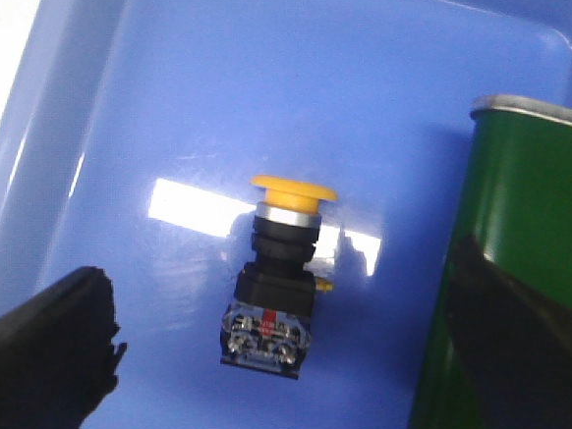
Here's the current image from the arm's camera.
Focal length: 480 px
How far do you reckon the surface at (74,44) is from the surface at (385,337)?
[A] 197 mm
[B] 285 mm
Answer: [A] 197 mm
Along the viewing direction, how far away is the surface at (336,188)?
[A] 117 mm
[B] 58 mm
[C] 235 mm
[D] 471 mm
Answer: [C] 235 mm
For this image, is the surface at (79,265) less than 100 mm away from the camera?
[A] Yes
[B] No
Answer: [B] No
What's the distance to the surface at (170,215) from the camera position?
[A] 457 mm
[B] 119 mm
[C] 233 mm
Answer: [C] 233 mm
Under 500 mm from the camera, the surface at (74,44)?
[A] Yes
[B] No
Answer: [A] Yes
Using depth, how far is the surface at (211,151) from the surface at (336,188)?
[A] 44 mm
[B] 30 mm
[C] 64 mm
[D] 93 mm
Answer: [C] 64 mm
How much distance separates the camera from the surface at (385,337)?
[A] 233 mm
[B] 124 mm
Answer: [A] 233 mm
